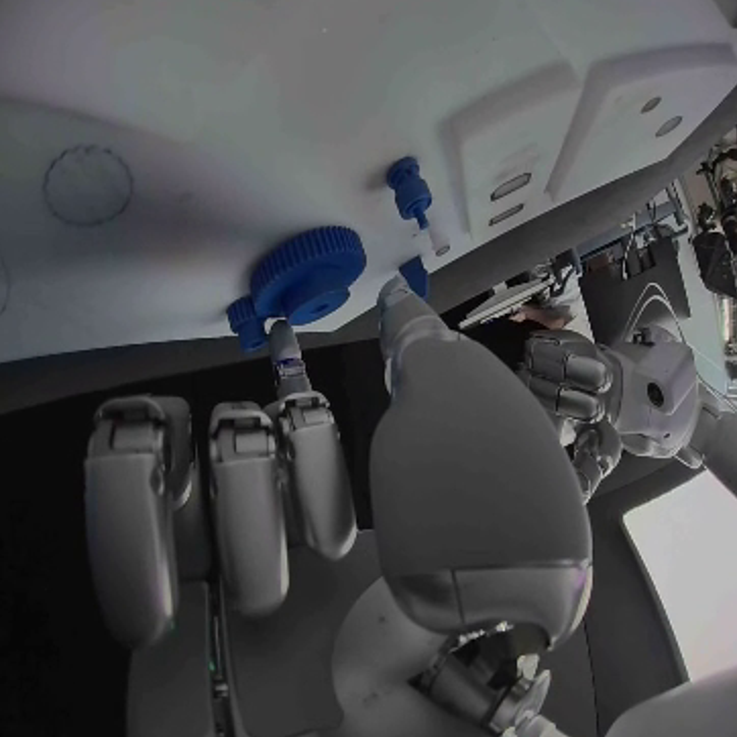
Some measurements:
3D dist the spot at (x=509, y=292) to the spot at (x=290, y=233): 1537 mm
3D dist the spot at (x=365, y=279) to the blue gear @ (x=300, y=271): 90 mm
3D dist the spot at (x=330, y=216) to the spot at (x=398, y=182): 30 mm
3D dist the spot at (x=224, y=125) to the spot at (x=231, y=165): 13 mm
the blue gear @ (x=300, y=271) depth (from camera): 113 mm
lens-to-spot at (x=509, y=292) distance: 1378 mm
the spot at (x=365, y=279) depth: 197 mm
